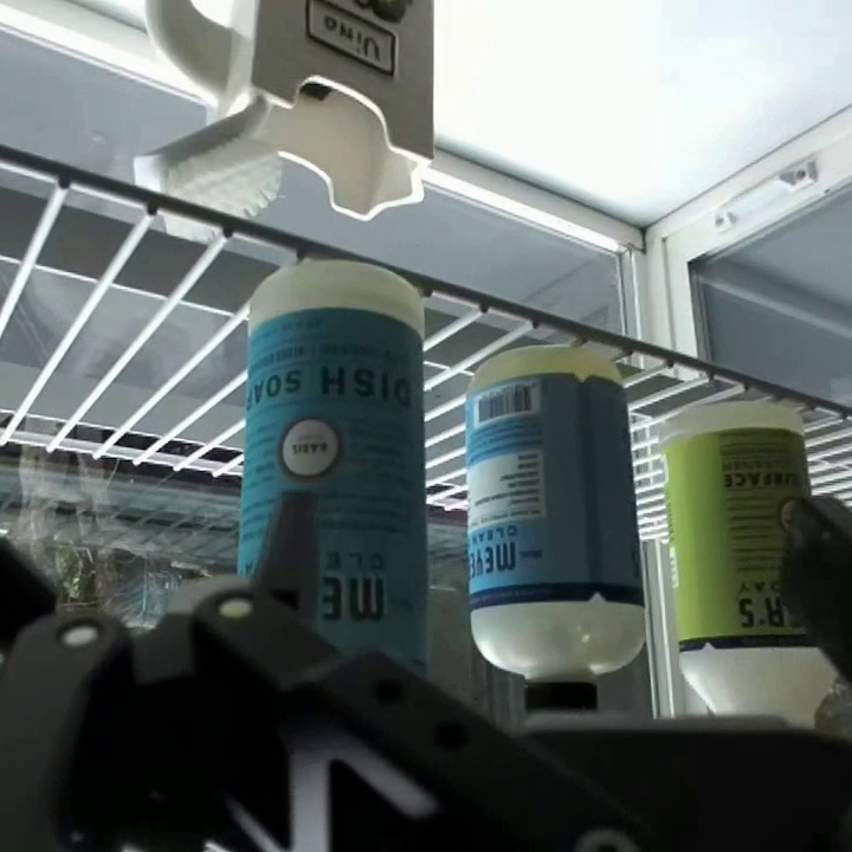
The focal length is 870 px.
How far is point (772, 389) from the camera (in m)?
0.404
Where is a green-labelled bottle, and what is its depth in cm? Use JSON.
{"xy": [737, 522], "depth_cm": 39.5}
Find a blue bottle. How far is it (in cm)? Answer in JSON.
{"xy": [554, 473], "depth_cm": 32.7}
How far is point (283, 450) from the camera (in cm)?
26.7
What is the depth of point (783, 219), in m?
0.759
